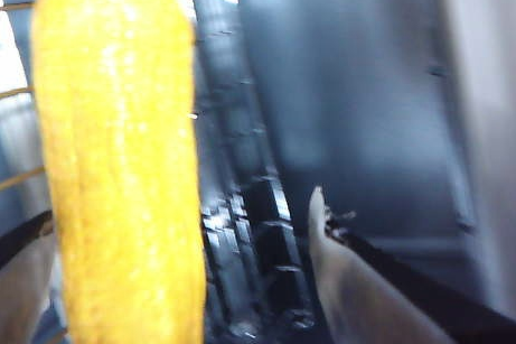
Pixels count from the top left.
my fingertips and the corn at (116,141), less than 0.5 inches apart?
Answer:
No
